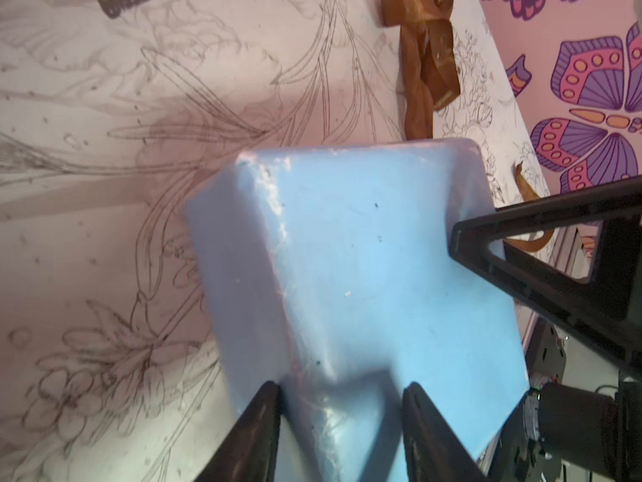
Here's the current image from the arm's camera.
| viewer distance to the point at 571,434 | 245 mm |
| Distance (the point at 78,4, the light blue paper-wrapped box at 370,256) | 156 mm |
| range to the point at 222,430 | 142 mm |
| the point at 639,88 distance from the point at 352,43 | 377 mm |
| nearer of the light blue paper-wrapped box at 370,256 and the point at 50,155 | The light blue paper-wrapped box at 370,256 |
| the point at 78,4 depth value | 129 mm |
| viewer distance to the point at 352,43 | 213 mm |
